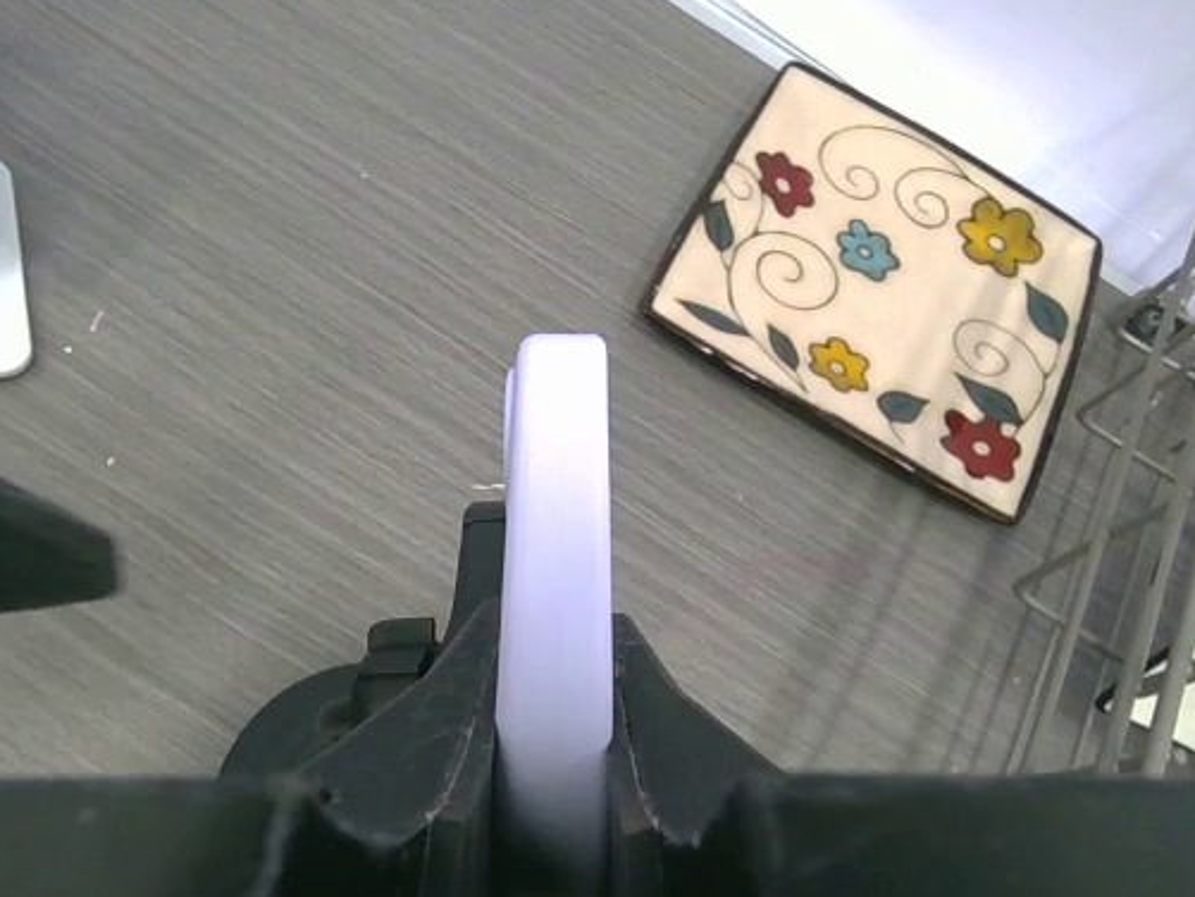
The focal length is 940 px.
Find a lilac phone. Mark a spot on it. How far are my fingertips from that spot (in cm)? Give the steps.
Where the fingertips would meet: at (553, 637), depth ≈ 14.9 cm
Lilac phone: at (559, 502), depth ≈ 10.9 cm
Ahead = object depth - fingertip depth = 10.9 - 14.9 = -4.0 cm
Right of the fingertips ≈ 0.1 cm
Down from the fingertips ≈ -2.1 cm
Total distance = √(ahead² + right² + down²) = √((-4.0)² + 0.1² + (-2.1)²) = 4.5 cm
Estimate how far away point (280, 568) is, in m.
0.37
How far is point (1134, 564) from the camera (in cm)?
46.6
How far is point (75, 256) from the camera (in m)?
0.41
